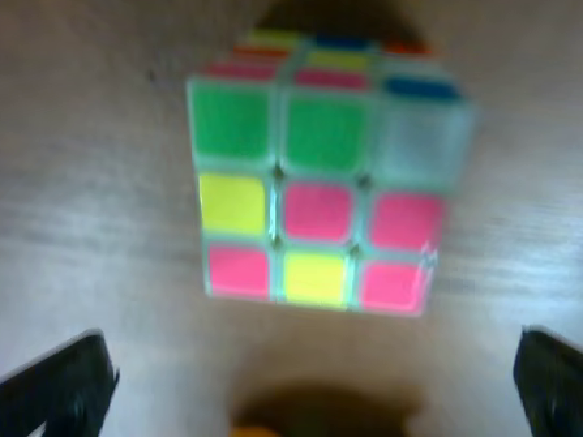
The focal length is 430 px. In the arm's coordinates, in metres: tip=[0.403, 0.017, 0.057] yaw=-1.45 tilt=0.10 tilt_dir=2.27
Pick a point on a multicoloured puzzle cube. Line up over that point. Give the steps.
Multicoloured puzzle cube: pixel (333, 116)
Where the gripper would land: (319, 315)
Gap right in the picture ≈ 0.002 m
Gap up in the picture ≈ 0.051 m
Picture right, in the arm's axes = (cos(yaw), sin(yaw)) = (cos(-1.45), sin(-1.45)) = (0.121, -0.993)
Picture up, in the arm's axes = (-sin(yaw), cos(yaw)) = (0.993, 0.121)
Move = gap right × picture right + gap up × picture up = 0.002 × (0.121, -0.993) + 0.051 × (0.993, 0.121) = (0.051, 0.004) m
Target = tip + move = (0.403, 0.017) + (0.051, 0.004) = (0.454, 0.021) m
Length of the move = √(0.051² + 0.004²) = 0.051 m
Lined up to begin with (within 0.02 m)? 0.051 ≥ 0.02, so no
